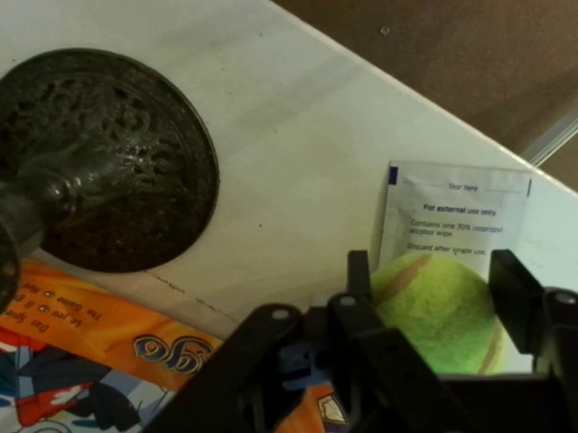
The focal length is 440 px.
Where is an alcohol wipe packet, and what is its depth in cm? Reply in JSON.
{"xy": [454, 207], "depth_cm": 19.5}
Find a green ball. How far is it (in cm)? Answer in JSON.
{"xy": [436, 312], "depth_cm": 15.1}
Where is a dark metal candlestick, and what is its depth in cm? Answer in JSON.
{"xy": [102, 163], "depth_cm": 15.9}
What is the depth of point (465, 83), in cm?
121.0
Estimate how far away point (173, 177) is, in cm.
17.9
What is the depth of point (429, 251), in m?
0.20
